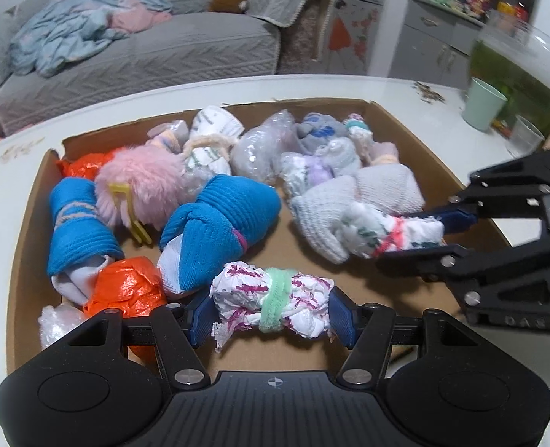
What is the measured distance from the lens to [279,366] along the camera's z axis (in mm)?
142

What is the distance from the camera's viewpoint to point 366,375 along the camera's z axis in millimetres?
58

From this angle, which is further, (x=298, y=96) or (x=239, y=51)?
(x=239, y=51)

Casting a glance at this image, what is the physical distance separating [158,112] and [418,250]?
315 millimetres

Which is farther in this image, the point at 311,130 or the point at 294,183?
the point at 311,130

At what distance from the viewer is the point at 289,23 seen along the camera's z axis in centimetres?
87.8

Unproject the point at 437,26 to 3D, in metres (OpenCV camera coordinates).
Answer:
(0.772, -0.937, 0.935)

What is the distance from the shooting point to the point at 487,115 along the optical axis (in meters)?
0.373

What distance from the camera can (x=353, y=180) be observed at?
184 mm

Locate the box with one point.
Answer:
(28, 236)

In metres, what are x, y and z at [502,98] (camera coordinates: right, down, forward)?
(0.393, -0.217, 0.334)

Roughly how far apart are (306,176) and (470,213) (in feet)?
0.362

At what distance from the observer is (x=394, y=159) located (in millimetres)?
227

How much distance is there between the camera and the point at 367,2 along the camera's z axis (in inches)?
43.72

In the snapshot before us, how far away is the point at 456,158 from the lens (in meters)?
0.318

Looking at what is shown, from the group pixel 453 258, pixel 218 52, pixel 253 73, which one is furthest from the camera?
pixel 253 73

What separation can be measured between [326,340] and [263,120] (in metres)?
0.192

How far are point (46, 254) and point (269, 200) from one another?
15.5 cm
